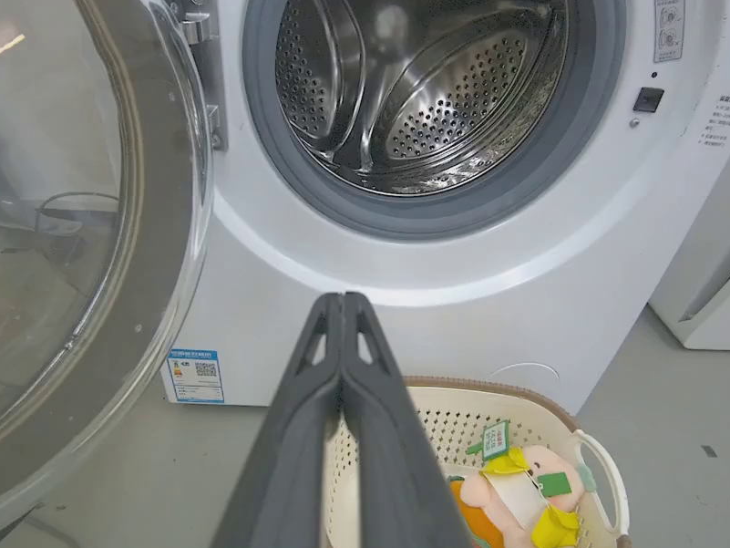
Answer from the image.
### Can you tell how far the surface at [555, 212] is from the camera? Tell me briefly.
I'd say 487 mm.

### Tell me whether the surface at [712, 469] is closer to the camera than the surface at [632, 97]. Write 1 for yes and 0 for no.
0

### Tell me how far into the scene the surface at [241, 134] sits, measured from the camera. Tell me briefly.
I'd estimate 426 mm.

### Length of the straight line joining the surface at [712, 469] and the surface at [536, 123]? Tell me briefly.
Straight line: 588 mm.

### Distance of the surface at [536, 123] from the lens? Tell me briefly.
Roughly 468 mm.

